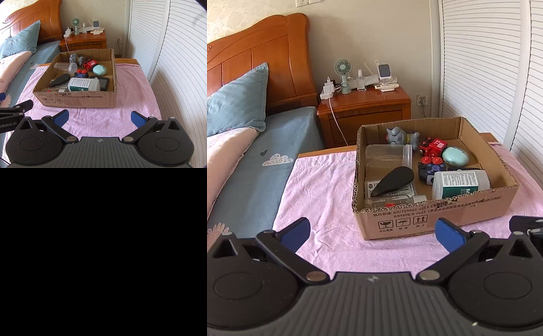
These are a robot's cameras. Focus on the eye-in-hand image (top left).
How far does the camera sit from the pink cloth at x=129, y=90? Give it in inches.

13.0 in

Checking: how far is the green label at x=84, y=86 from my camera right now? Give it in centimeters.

25.1 cm

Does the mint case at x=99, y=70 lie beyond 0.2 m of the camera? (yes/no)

yes

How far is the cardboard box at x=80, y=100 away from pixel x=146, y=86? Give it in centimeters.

24.7 cm

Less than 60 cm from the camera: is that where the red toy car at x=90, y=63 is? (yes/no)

yes

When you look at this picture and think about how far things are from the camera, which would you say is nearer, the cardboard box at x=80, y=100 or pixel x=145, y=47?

the cardboard box at x=80, y=100

